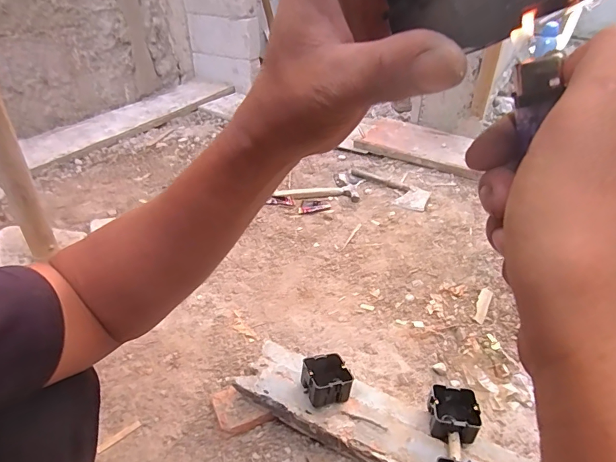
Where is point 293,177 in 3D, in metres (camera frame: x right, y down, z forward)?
(-0.057, -0.207, 1.522)

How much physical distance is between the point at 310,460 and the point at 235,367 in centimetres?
24.2

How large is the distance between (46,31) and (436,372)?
191.8 centimetres

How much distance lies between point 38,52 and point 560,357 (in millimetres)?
2077

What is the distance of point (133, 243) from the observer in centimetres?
28.6

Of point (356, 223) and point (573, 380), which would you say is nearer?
point (573, 380)

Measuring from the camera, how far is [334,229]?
122.7 centimetres

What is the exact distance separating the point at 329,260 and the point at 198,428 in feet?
1.799

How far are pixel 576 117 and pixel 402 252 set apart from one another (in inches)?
41.57

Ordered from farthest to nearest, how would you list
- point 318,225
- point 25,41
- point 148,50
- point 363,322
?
point 148,50, point 25,41, point 318,225, point 363,322

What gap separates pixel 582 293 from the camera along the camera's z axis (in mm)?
96

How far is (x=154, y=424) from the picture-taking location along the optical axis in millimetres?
711

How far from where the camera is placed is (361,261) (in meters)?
1.100

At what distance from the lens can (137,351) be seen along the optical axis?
0.842m

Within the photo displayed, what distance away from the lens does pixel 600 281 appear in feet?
0.311

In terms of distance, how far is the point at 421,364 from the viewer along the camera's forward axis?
0.801 m

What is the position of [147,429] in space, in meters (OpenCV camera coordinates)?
(-0.287, 0.356, 0.705)

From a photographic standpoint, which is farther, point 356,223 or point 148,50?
point 148,50

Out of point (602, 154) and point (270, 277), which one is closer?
point (602, 154)

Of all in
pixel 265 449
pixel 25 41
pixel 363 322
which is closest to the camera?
pixel 265 449

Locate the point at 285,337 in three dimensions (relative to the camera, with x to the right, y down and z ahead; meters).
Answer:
(-0.048, 0.234, 0.858)

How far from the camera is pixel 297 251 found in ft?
3.722

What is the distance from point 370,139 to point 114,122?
46.73 inches
